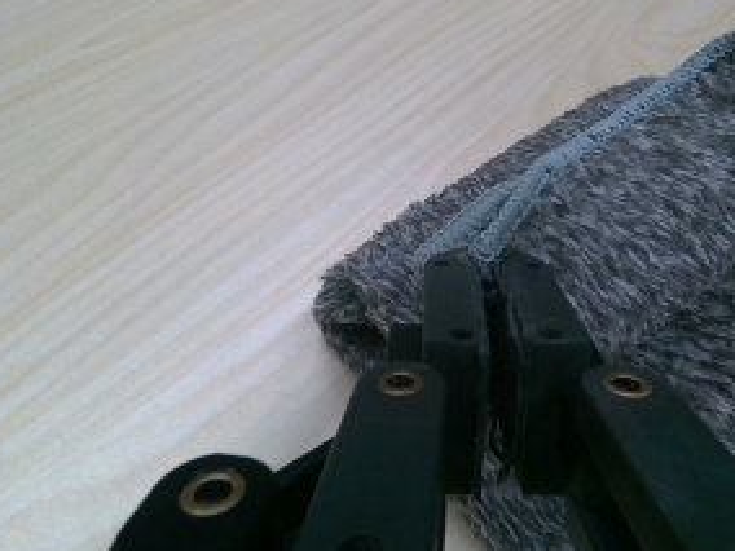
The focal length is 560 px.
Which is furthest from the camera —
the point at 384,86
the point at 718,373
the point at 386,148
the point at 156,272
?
the point at 384,86

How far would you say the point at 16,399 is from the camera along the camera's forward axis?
0.176m

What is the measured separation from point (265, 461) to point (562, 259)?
10.3 cm

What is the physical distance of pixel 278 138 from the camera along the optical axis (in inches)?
9.07

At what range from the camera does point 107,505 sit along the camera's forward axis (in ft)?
0.521

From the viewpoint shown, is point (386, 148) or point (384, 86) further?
point (384, 86)

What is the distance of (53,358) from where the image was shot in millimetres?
183

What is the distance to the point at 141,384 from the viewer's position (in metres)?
0.177

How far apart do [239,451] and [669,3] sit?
299 mm

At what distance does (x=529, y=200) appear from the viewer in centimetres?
10.7

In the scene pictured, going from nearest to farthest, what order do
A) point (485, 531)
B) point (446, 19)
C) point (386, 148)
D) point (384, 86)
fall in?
point (485, 531)
point (386, 148)
point (384, 86)
point (446, 19)

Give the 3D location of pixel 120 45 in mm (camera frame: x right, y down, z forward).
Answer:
(-109, -103, 264)

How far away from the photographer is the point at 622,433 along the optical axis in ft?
0.198

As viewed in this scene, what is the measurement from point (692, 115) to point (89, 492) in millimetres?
181

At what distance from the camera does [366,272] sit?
0.457 ft

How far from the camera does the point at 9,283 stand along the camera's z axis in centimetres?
19.8

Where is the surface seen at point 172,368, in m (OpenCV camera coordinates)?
(-0.058, 0.028, 0.179)

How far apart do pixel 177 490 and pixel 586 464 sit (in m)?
0.049

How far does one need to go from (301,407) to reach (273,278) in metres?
0.047

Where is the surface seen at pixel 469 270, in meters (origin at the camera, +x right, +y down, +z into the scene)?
(0.018, -0.001, 0.097)

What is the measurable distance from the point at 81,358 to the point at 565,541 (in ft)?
0.489

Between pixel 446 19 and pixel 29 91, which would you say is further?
pixel 446 19

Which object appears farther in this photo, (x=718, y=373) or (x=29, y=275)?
(x=29, y=275)
